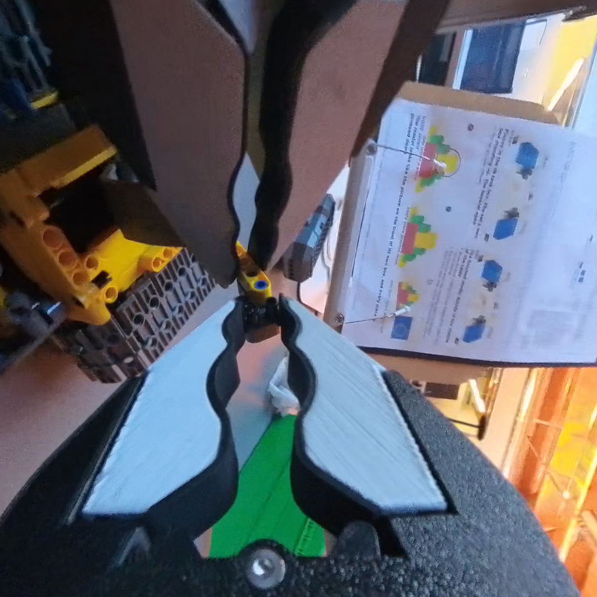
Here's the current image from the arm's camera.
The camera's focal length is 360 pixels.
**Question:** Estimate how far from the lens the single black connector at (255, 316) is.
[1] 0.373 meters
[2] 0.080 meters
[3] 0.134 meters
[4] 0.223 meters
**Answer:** 3

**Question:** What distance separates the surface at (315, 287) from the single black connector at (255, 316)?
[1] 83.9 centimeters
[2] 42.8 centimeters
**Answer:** 2

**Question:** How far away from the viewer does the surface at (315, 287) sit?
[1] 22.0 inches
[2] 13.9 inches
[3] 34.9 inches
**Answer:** 1

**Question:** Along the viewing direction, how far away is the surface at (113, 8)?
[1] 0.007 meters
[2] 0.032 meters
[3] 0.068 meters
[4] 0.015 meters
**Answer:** 3

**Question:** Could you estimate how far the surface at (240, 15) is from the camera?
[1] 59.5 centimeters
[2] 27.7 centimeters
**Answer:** 2

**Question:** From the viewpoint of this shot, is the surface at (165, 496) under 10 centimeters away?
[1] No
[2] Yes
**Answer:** 2

